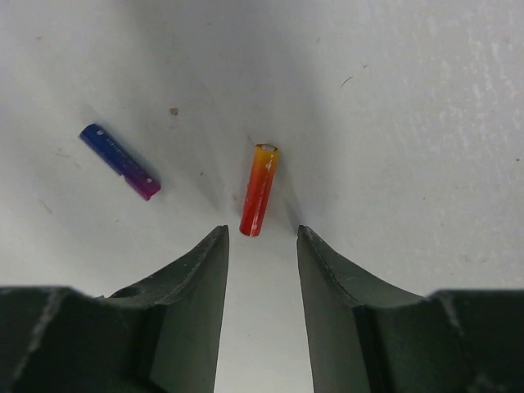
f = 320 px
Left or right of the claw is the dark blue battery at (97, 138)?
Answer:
Left!
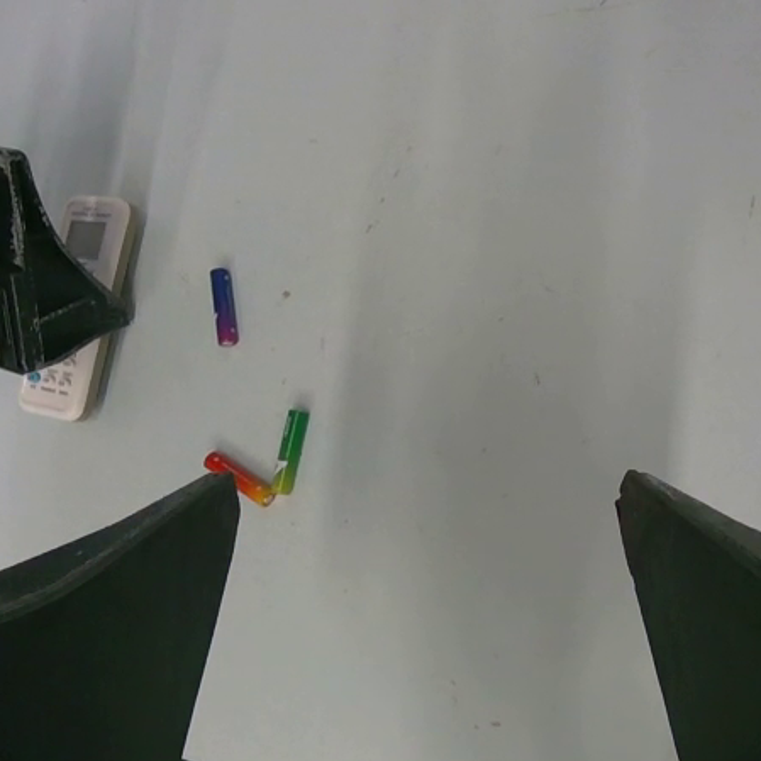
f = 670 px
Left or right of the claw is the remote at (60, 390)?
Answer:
Left!
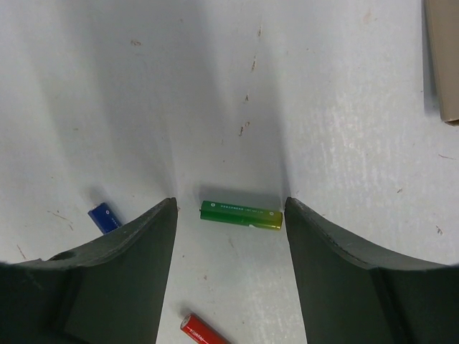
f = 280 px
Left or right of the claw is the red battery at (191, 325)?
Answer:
Left!
